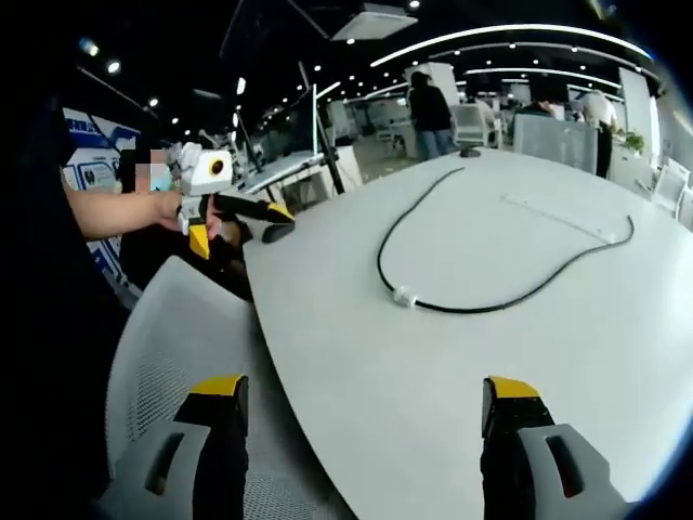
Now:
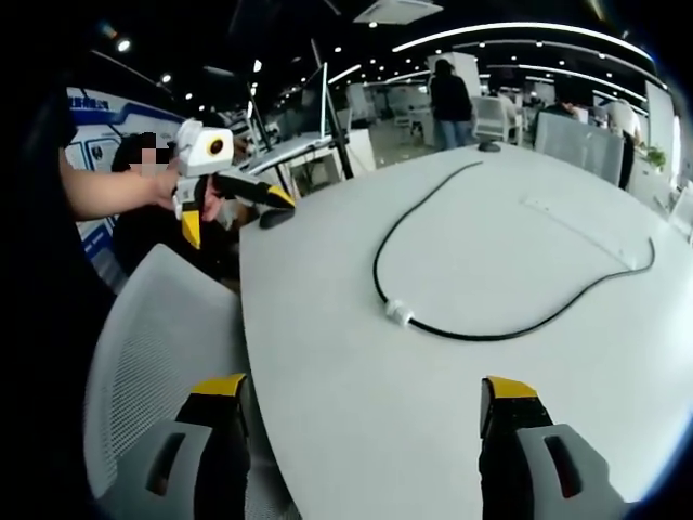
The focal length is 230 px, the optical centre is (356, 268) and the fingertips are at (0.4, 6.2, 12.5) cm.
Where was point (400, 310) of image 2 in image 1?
[406, 294]
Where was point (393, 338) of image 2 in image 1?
[401, 320]
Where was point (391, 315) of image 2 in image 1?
[398, 300]
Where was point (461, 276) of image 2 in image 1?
[455, 263]
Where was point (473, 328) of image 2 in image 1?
[470, 302]
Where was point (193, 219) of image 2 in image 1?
[201, 232]
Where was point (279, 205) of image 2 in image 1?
[279, 220]
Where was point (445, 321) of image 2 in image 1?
[445, 298]
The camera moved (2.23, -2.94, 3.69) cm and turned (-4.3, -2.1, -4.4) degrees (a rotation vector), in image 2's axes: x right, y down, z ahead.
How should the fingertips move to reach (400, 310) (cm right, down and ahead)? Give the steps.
Same point in image 1: (406, 294)
Lens distortion: small
Corrected for the turn = (406, 294) rotated by (4.3, 2.1, 4.4) degrees = (413, 281)
Shift in y = 281 - 310 = -29 px
Pixels from centre = 281 - 268 = 13 px
Depth = (focal length * move down - pixels from centre * move ahead) / shift = (230 * (-2.94) - 13 * 3.69) / (-29) = (-676.2 - 47.97) / (-29) = -724.17 / (-29) = 25.0 cm
Right of the camera = (x - centre x) * depth / focal length = (400 - 356) * 25.0 / 230 = 4.8 cm
Down from the camera = (y - centre y) * depth / focal length = (310 - 268) * 25.0 / 230 = 4.6 cm
Offset = (right, down, depth) - fingertips = (4.8, 4.6, 25.0) - (0.4, 6.2, 12.5) = (4.4, -1.6, 12.5) cm
Between the fingers? no
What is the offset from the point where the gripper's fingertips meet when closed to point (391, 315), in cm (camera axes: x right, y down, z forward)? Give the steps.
Same point in image 1: (398, 300)
Lens distortion: small
Corrected for the turn = (398, 300) rotated by (4.3, 2.1, 4.4) degrees = (404, 286)
Shift in y = 286 - 315 = -29 px
Pixels from centre = 286 - 268 = 18 px
Depth = (focal length * move down - pixels from centre * move ahead) / shift = (230 * (-2.94) - 18 * 3.69) / (-29) = (-676.2 - 66.42) / (-29) = -742.62 / (-29) = 25.6 cm
Right of the camera = (x - centre x) * depth / focal length = (391 - 356) * 25.6 / 230 = 3.9 cm
Down from the camera = (y - centre y) * depth / focal length = (315 - 268) * 25.6 / 230 = 5.2 cm
Offset = (right, down, depth) - fingertips = (3.9, 5.2, 25.6) - (0.4, 6.2, 12.5) = (3.5, -1.0, 13.1) cm
Between the fingers? no
